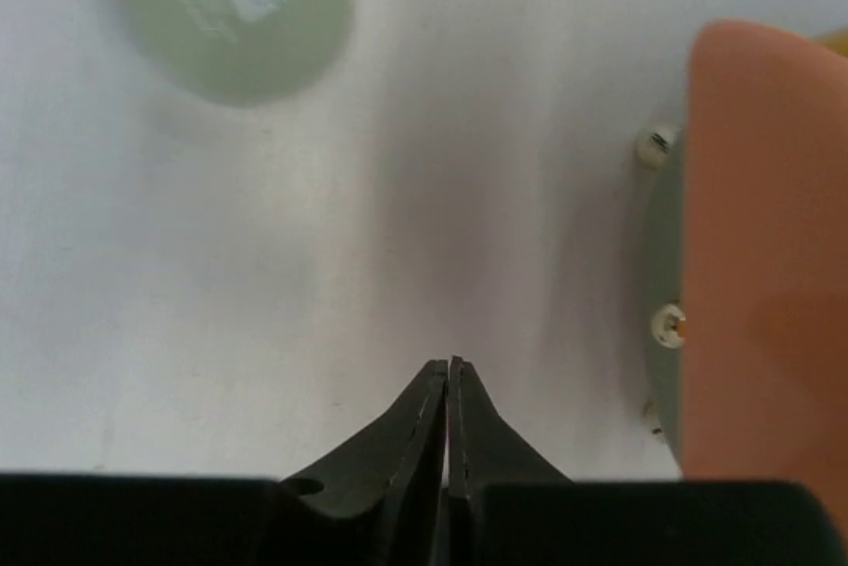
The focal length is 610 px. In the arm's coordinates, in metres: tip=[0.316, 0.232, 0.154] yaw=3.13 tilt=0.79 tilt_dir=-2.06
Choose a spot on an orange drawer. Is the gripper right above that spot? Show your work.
Orange drawer: pixel (817, 235)
Where the gripper would land: (329, 286)
Offset right in the image ≈ 0.041 m
Offset up in the image ≈ 0.037 m
Image right, in the arm's axes = (cos(yaw), sin(yaw)) = (cos(3.13), sin(3.13)) = (-1.000, 0.012)
Image up, in the arm's axes = (-sin(yaw), cos(yaw)) = (-0.012, -1.000)
Move = offset right · image right + offset up · image up = 0.041 · (-1.000, 0.012) + 0.037 · (-0.012, -1.000) = (-0.041, -0.037) m
New position = tip + move = (0.316, 0.232) + (-0.041, -0.037) = (0.275, 0.195) m
Length of the move = √((-0.041)² + (-0.037)²) = 0.055 m
Lined up (within 0.02 m)? 0.055 ≥ 0.02, so no
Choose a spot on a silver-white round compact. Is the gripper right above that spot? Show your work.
Silver-white round compact: pixel (236, 10)
Where the gripper would land: (329, 286)
Offset right in the image ≈ -0.034 m
Offset up in the image ≈ 0.104 m
Image right, in the arm's axes = (cos(yaw), sin(yaw)) = (cos(3.13), sin(3.13)) = (-1.000, 0.012)
Image up, in the arm's axes = (-sin(yaw), cos(yaw)) = (-0.012, -1.000)
Move = offset right · image right + offset up · image up = -0.034 · (-1.000, 0.012) + 0.104 · (-0.012, -1.000) = (0.033, -0.104) m
New position = tip + move = (0.316, 0.232) + (0.033, -0.104) = (0.349, 0.128) m
Length of the move = √(0.033² + (-0.104)²) = 0.109 m
Lined up (within 0.02 m)? 0.109 ≥ 0.02, so no
